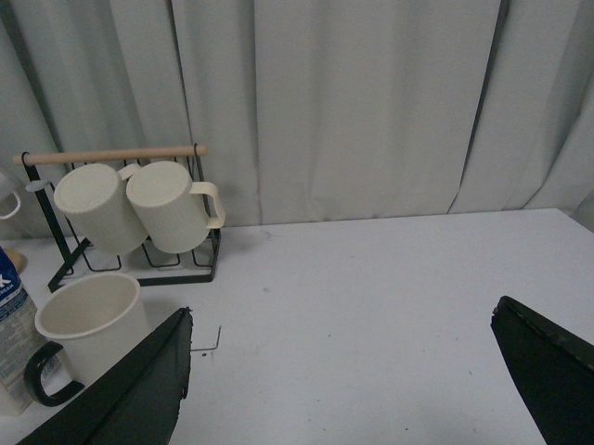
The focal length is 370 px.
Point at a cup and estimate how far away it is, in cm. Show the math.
Location: (163, 195)
Edges: (154, 163), (201, 242)
Span in the image = √((201 − 154)² + (242 − 163)²) = 92 px
Actual span ≈ 11.6 cm
Depth = focal length × actual span ÷ span in the image = 370 × 11.6 ÷ 92 = 46.7 cm
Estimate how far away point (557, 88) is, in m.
0.55
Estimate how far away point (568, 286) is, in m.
0.51
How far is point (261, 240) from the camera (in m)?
0.62
